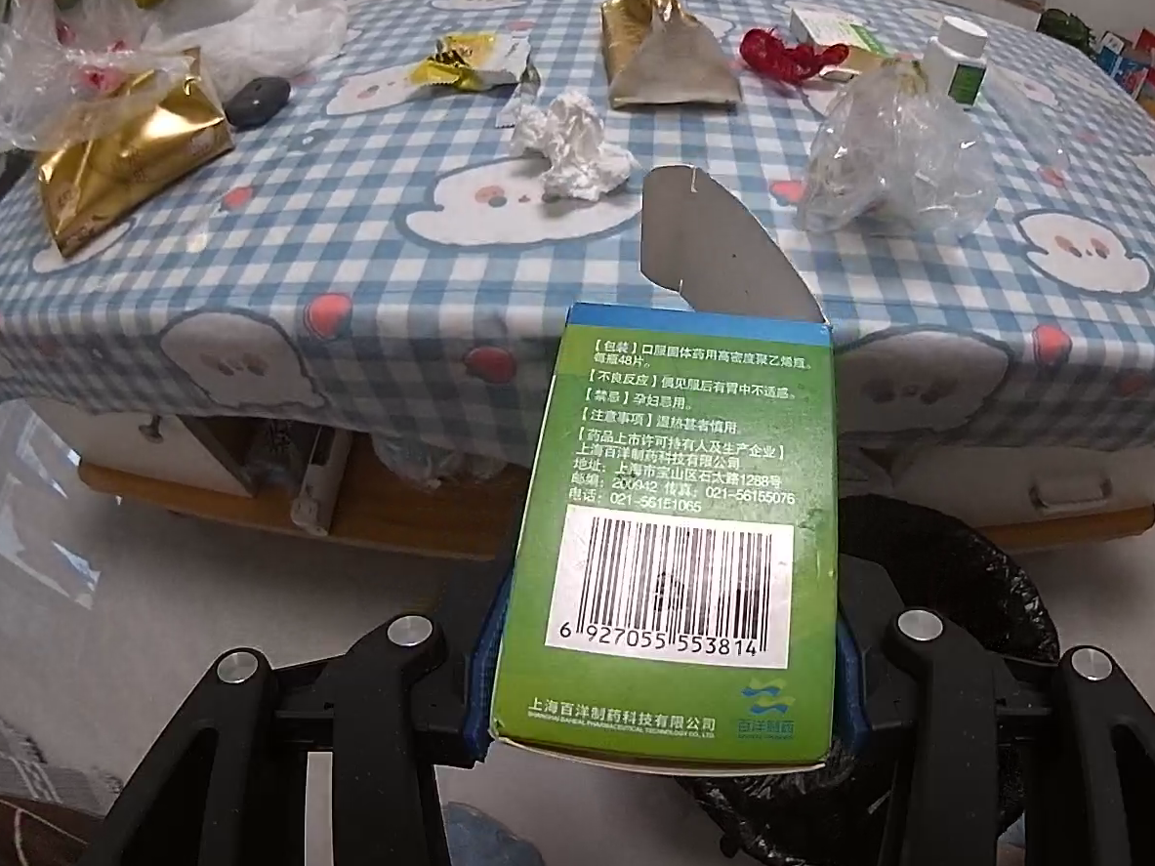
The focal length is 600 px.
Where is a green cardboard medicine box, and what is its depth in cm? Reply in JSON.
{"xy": [676, 514], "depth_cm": 8.4}
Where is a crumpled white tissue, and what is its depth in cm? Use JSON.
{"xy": [569, 143], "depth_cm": 27.9}
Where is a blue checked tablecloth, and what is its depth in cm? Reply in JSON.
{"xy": [354, 240], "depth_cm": 26.4}
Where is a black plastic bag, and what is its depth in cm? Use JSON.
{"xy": [991, 566], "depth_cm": 39.0}
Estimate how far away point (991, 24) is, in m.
0.602
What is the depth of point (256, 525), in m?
0.468
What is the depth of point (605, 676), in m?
0.072
